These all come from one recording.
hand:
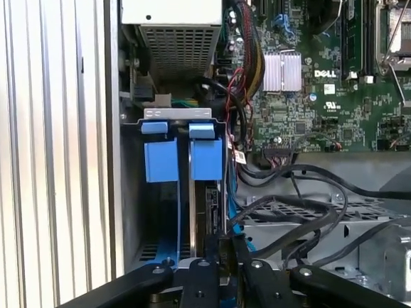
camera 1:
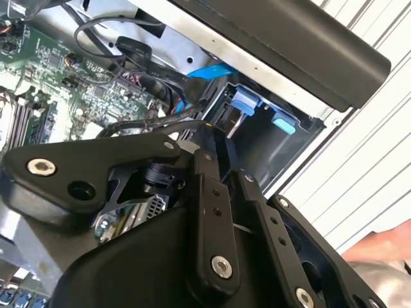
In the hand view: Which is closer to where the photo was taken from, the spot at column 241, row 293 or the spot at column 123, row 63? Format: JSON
{"answer": "spot at column 241, row 293"}
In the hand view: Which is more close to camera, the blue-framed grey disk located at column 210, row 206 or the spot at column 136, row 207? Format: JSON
{"answer": "blue-framed grey disk located at column 210, row 206"}
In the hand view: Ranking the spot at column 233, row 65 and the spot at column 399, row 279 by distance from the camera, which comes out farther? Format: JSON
{"answer": "spot at column 233, row 65"}
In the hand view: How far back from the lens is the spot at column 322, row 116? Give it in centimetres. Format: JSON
{"answer_cm": 33.7}
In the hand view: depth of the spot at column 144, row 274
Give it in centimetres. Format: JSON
{"answer_cm": 10.0}
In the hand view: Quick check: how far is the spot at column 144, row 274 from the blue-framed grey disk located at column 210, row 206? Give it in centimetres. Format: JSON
{"answer_cm": 9.5}
